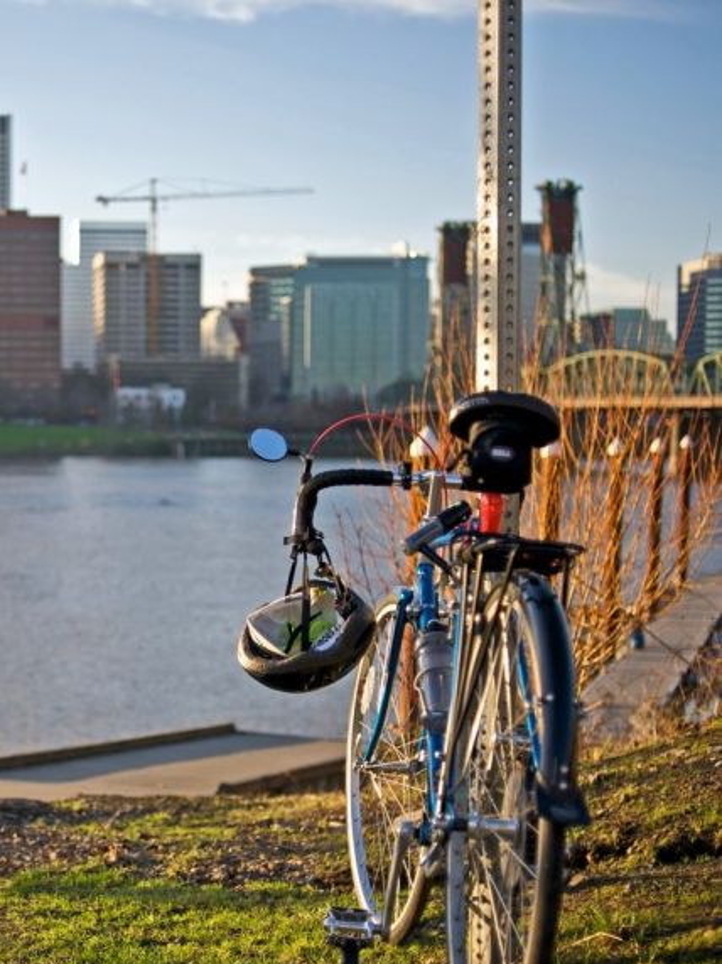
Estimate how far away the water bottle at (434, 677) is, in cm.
356.8
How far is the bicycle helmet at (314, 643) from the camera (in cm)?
404.7
